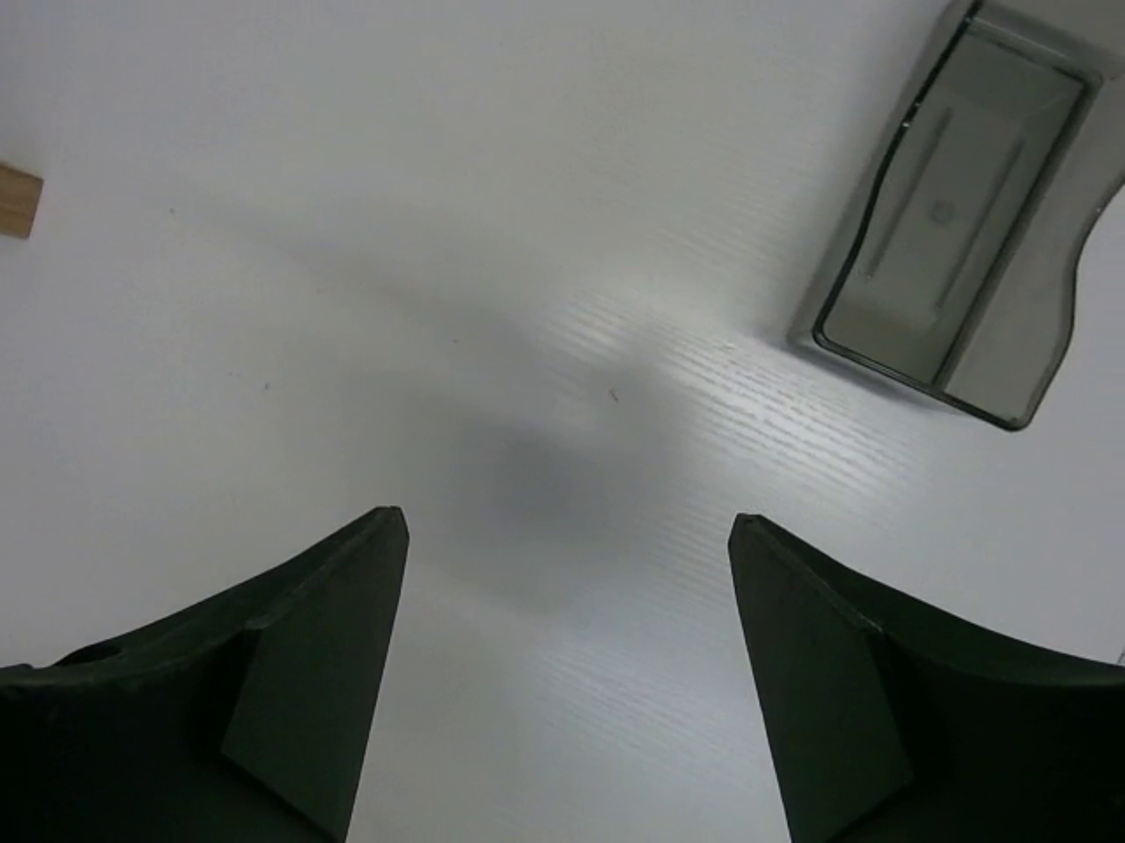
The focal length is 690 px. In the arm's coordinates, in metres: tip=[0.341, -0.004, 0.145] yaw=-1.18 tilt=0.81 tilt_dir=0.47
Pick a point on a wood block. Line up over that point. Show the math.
Wood block: at (21, 188)
Where the gripper would land: (596, 459)
Gap right in the picture ≈ -0.260 m
Gap up in the picture ≈ 0.125 m
Picture right, in the arm's axes = (cos(yaw), sin(yaw)) = (cos(-1.18), sin(-1.18)) = (0.381, -0.925)
Picture up, in the arm's axes = (-sin(yaw), cos(yaw)) = (0.925, 0.381)
Move = gap right × picture right + gap up × picture up = -0.260 × (0.381, -0.925) + 0.125 × (0.925, 0.381) = (0.017, 0.288) m
Target = tip + move = (0.341, -0.004) + (0.017, 0.288) = (0.358, 0.284) m
Distance to move = √(0.017² + 0.288²) = 0.289 m
Lined up to begin with (within 0.02 m)? 0.289 ≥ 0.02, so no
